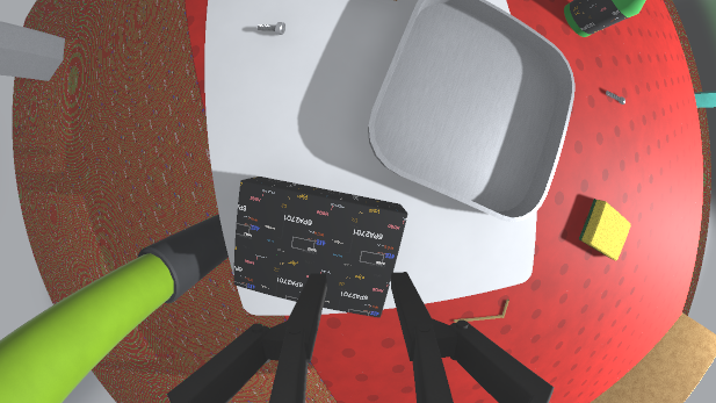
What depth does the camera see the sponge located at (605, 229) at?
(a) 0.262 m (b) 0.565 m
(a)

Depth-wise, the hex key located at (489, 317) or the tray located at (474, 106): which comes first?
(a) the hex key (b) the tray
(b)

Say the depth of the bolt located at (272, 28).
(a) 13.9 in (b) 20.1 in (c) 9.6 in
(c)

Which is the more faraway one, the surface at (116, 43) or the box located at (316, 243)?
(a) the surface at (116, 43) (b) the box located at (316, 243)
(a)

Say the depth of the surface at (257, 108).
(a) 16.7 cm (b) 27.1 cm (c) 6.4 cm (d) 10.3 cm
(b)

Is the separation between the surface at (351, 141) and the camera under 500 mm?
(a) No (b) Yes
(b)

